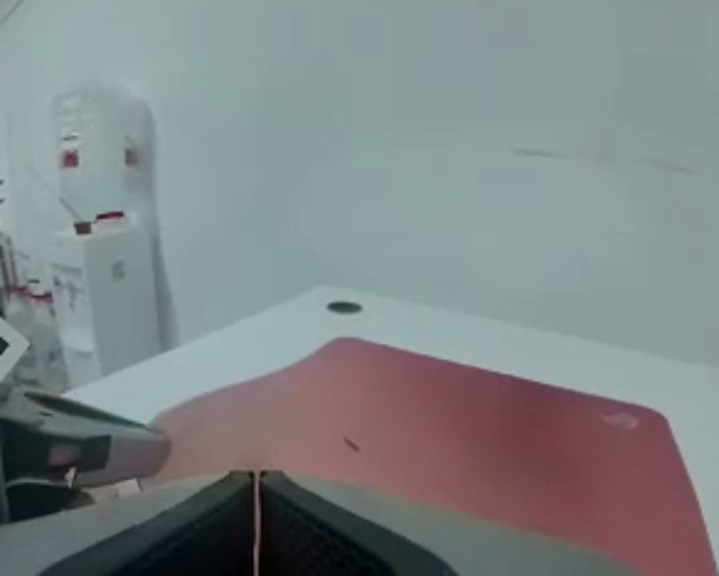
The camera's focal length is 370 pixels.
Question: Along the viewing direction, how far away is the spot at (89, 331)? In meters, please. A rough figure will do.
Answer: Around 1.01 meters.

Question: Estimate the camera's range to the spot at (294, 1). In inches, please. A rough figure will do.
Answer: Its depth is about 32 inches.

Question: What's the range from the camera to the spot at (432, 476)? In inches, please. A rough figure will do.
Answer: About 12 inches from the camera.

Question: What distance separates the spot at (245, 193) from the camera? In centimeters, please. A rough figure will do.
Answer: I'd estimate 100 centimeters.

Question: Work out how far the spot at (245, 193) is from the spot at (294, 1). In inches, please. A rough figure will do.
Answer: I get 21 inches.

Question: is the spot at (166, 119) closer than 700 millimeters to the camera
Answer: No

